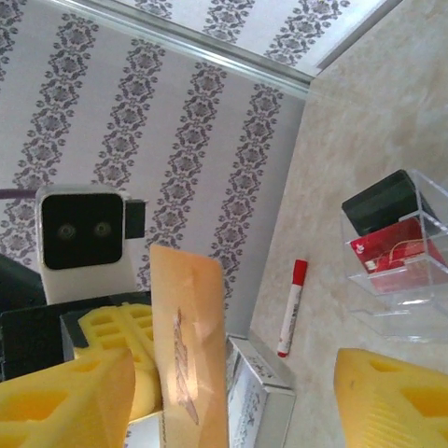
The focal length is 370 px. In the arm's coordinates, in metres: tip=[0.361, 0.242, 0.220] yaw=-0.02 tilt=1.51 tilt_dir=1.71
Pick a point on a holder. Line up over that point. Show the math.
Holder: at (427, 296)
Going straight down, the gripper lands: right of the image
Gap right in the image ~ -0.080 m
Gap up in the image ~ 0.162 m
Image right, in the arm's axes = (cos(yaw), sin(yaw)) = (cos(-0.02), sin(-0.02)) = (1.000, -0.020)
Image up, in the arm's axes = (-sin(yaw), cos(yaw)) = (0.020, 1.000)
Move = gap right * image right + gap up * image up = -0.080 * (1.000, -0.020) + 0.162 * (0.020, 1.000) = (-0.077, 0.164) m
New position = tip + move = (0.361, 0.242) + (-0.077, 0.164) = (0.284, 0.406) m
Distance to move = sqrt((-0.077)**2 + 0.164**2) = 0.181 m
Lined up before moving (within 0.02 m)? 0.181 >= 0.02, so no
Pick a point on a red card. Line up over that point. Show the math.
Red card: at (385, 249)
Going straight down, the gripper lands: right of the image
Gap right in the image ~ -0.062 m
Gap up in the image ~ 0.187 m
Image right, in the arm's axes = (cos(yaw), sin(yaw)) = (cos(-0.02), sin(-0.02)) = (1.000, -0.020)
Image up, in the arm's axes = (-sin(yaw), cos(yaw)) = (0.020, 1.000)
Move = gap right * image right + gap up * image up = -0.062 * (1.000, -0.020) + 0.187 * (0.020, 1.000) = (-0.058, 0.188) m
New position = tip + move = (0.361, 0.242) + (-0.058, 0.188) = (0.303, 0.430) m
Distance to move = sqrt((-0.058)**2 + 0.188**2) = 0.197 m
Lined up before moving (within 0.02 m)? 0.197 >= 0.02, so no
